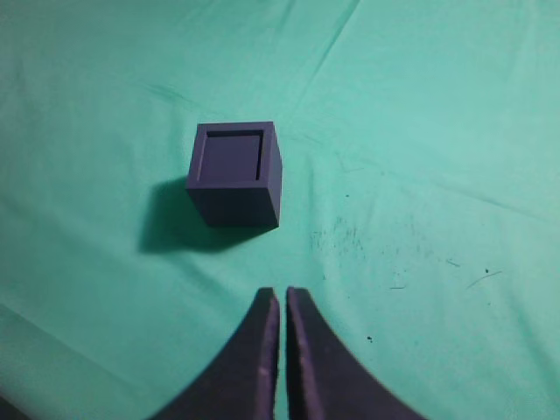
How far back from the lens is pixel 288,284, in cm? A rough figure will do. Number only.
43
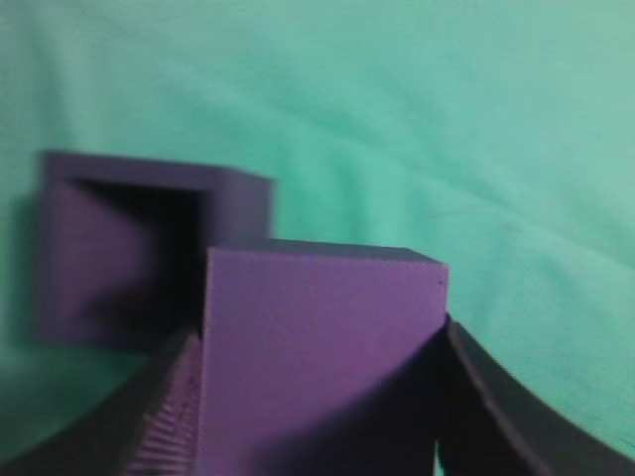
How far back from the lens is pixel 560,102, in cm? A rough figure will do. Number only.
26
